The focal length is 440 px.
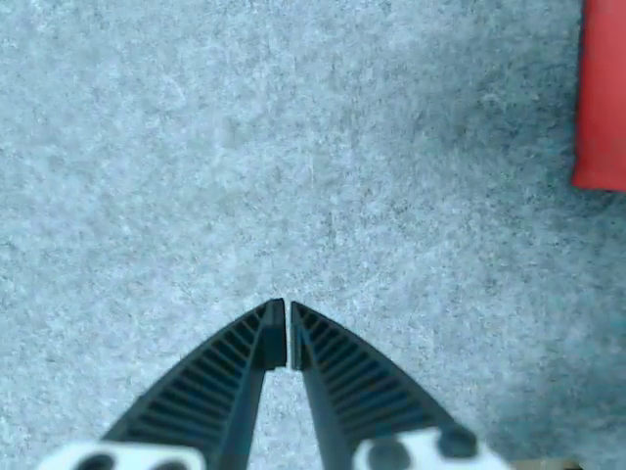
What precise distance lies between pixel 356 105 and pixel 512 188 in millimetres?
99

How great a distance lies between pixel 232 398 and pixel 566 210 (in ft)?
0.72

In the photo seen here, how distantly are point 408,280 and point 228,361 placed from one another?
175mm

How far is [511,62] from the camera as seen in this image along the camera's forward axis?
24.1cm

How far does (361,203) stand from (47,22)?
0.815 ft

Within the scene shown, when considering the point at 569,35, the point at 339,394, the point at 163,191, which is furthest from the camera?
the point at 163,191

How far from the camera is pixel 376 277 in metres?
0.26

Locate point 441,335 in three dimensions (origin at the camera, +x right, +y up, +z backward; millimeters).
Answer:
(76, -58, -257)

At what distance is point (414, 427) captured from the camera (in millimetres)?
82

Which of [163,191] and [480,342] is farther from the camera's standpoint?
[163,191]

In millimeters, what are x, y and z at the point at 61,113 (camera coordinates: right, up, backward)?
(-171, 84, -302)

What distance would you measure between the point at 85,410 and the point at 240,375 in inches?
10.69

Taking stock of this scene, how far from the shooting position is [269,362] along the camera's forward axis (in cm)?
12.1

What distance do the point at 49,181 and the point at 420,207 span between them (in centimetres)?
25.1

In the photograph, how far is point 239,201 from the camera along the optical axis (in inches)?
10.99

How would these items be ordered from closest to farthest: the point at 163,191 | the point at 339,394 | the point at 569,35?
the point at 339,394 → the point at 569,35 → the point at 163,191

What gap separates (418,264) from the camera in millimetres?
258

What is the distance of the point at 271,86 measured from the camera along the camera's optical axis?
0.886ft

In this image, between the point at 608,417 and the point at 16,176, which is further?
the point at 16,176

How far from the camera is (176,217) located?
28.9 centimetres

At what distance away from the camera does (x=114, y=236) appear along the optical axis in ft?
0.98

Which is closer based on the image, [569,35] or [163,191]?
[569,35]

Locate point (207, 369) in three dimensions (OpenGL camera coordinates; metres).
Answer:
(-0.024, -0.031, -0.101)
